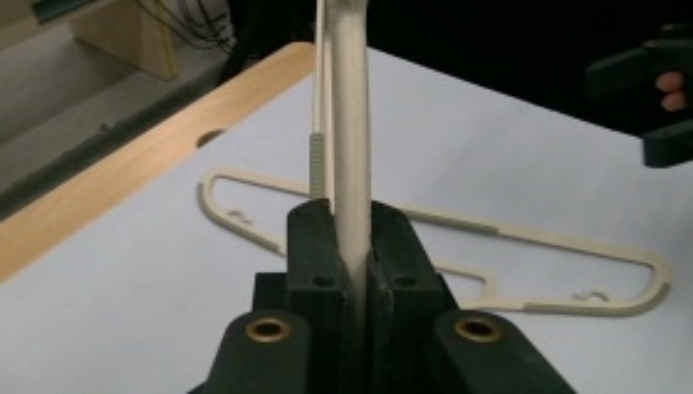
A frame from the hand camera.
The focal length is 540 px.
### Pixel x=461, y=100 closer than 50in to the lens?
Yes.

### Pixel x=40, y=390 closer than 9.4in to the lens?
No.

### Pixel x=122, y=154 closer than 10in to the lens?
No.

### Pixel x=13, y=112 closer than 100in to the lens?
Yes.

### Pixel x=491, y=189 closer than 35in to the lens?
Yes.

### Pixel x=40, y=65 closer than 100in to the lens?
Yes.

